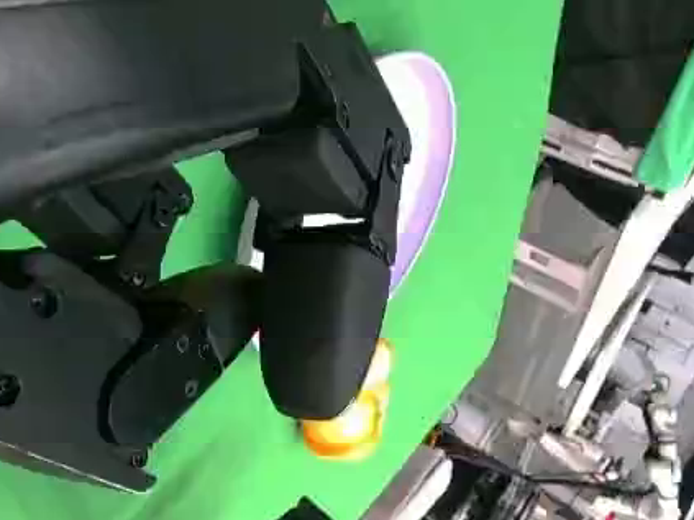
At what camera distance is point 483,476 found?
310.1cm

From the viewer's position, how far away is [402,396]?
680 millimetres

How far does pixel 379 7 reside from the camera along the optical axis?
34.9 centimetres

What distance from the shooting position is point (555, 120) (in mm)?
1167

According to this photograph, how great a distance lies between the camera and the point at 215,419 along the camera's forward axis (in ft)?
1.258

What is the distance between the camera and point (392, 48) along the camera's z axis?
1.228ft

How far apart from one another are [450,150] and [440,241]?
6.21 inches

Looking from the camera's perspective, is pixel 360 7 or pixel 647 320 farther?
pixel 647 320

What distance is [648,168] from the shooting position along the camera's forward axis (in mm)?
1098

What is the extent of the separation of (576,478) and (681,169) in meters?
1.991

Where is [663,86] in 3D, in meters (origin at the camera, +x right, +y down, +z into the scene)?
(0.478, -0.264, 1.012)

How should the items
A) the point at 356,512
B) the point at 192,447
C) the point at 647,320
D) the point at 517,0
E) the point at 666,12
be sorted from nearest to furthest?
the point at 192,447 < the point at 517,0 < the point at 356,512 < the point at 666,12 < the point at 647,320

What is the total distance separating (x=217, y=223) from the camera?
1.013 ft

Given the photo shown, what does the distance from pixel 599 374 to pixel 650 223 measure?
163.4 centimetres

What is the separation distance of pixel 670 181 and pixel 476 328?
51.3 centimetres

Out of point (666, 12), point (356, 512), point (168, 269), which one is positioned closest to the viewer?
point (168, 269)

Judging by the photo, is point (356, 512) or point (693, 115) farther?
point (693, 115)

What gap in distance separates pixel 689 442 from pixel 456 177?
614.4 cm

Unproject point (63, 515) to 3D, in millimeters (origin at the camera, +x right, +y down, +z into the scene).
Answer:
(-140, 127, 305)

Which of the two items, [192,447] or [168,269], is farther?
[192,447]

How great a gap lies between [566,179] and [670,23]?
2.252 metres

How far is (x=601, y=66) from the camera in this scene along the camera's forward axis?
1054mm

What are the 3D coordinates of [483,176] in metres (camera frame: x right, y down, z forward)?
(0.120, -0.074, 0.589)
